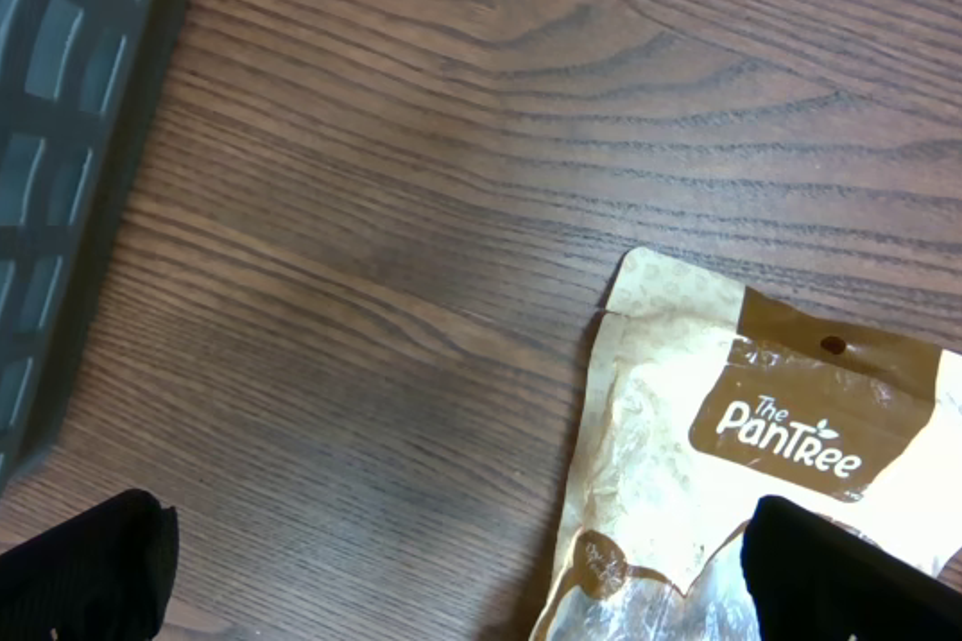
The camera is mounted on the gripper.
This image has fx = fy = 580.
### Does the tan snack bag at x=755, y=400 lie to the right of the gripper in the frame? (Y/N)
Y

### Answer right or left: where is the tan snack bag at x=755, y=400 relative to the grey basket at x=6, y=74 in the photo?
right

### If we drive the gripper forward 0.2 metres, do the fingertips go past the point where they'd be even with the tan snack bag at x=755, y=400? (Y/N)
Y

